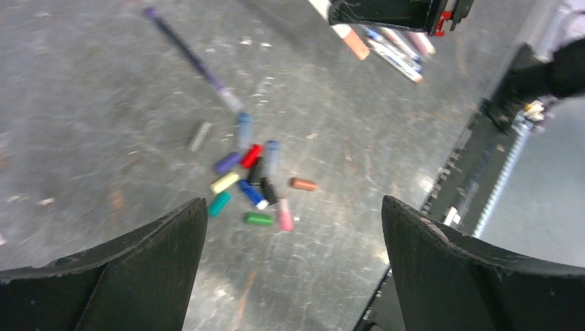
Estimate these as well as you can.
Input: Please determine how far apart the surface at x=172, y=302 and the surface at x=396, y=42 are. Tell me briefly.
Output: About 45.9 cm.
Input: How far back from the lens is the surface at x=161, y=275? Tell me briefly.
Output: About 9.7 cm.
Input: Tell me how far into the scene the surface at x=533, y=237 sits, measured from the camera. Tell me briefly.
Output: 56.9 cm, roughly.
Input: If you measured from the camera, would the surface at x=396, y=42 or the surface at x=172, y=302 be closer? Tell me briefly.
Output: Should be the surface at x=172, y=302.
Input: How far apart, point to point, are the surface at x=312, y=102 and the surface at x=97, y=152? Tell me briefly.
Output: Around 25.0 cm, point to point.
Input: How far back is the surface at x=312, y=102 relative to the surface at x=97, y=152, as seen by the camera? Answer in a sentence.
Output: That's about 10.0 cm.
